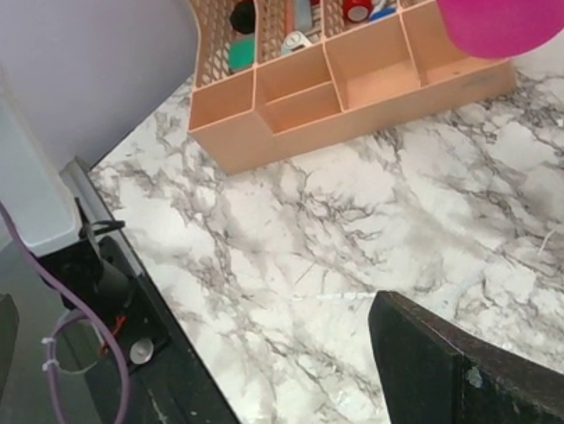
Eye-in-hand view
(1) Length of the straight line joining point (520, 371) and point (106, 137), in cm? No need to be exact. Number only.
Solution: 87
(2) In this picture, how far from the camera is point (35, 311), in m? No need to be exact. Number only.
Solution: 0.76
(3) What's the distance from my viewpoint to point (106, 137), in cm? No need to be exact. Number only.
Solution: 90
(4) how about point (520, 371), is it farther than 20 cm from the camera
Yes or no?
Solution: No
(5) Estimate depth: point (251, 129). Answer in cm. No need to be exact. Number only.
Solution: 66
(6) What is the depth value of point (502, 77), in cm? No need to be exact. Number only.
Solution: 60
